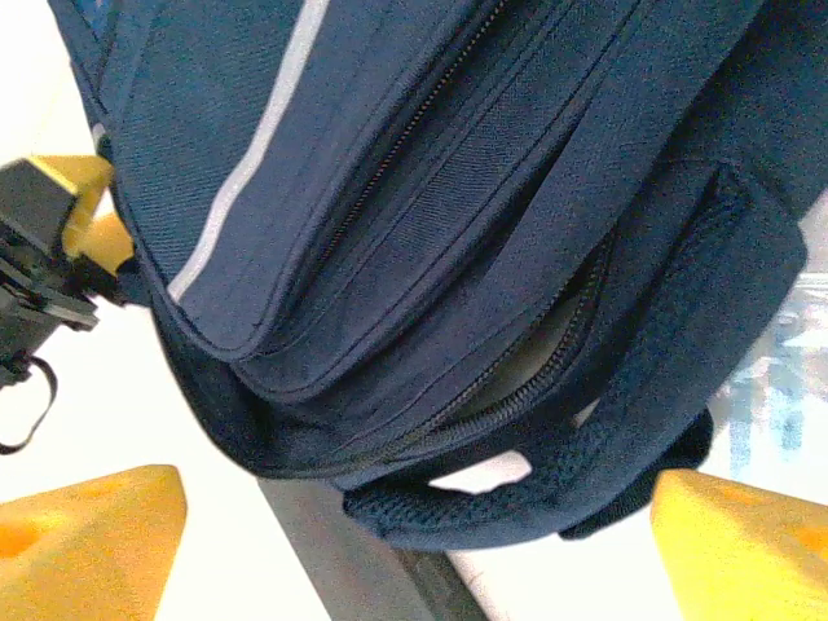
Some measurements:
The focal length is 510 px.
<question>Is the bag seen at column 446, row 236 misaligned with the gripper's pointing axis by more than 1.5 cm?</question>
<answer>Yes.</answer>
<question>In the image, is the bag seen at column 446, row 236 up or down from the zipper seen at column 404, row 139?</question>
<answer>Down.</answer>
